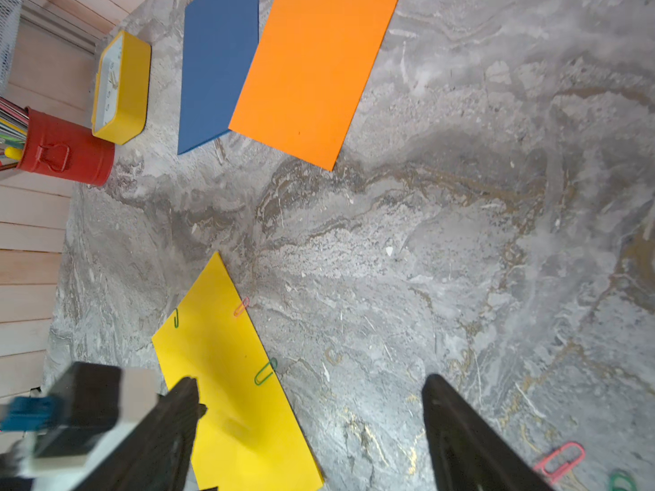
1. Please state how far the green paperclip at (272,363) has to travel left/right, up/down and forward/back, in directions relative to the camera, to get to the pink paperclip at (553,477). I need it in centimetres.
15.6 centimetres right, 0.2 centimetres down and 11.6 centimetres back.
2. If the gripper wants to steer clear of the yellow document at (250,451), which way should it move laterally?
Right.
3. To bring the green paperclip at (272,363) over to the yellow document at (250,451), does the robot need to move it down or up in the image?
Down.
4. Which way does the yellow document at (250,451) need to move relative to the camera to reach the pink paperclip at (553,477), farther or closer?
Closer.
